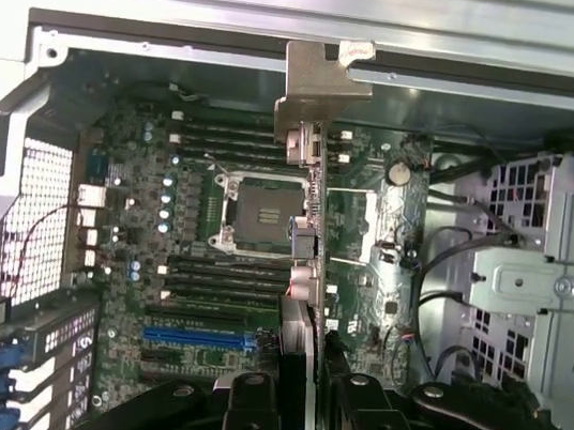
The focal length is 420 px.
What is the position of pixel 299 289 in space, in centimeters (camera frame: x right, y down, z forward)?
(0.4, 2.7, 15.2)

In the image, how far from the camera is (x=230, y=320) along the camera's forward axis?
14.84 inches

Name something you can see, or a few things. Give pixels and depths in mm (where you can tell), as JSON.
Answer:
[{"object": "gpu", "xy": [305, 259]}, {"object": "folded grey metal bracket", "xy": [317, 81], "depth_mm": 113}, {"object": "cables", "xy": [452, 250]}, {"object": "processor socket", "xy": [260, 216], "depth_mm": 379}, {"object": "motherboard", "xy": [141, 204], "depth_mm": 376}, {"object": "black memory sockets", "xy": [222, 279], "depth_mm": 378}]

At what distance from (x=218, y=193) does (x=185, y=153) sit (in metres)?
0.046

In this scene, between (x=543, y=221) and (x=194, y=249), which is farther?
(x=194, y=249)

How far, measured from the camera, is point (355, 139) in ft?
1.260

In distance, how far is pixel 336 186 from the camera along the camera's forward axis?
384mm

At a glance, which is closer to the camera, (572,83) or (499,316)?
(572,83)

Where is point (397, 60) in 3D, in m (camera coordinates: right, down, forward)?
(0.061, -0.086, 0.235)

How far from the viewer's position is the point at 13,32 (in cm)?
22.4

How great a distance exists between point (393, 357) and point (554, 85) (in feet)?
0.847

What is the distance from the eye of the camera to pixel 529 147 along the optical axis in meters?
0.359

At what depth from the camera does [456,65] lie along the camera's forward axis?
237 millimetres

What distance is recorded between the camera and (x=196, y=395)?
96 millimetres

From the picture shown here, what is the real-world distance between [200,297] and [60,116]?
18.7 centimetres

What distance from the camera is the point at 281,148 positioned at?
37.9cm

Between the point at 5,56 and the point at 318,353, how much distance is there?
0.746 feet

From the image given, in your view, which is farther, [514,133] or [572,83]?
[514,133]
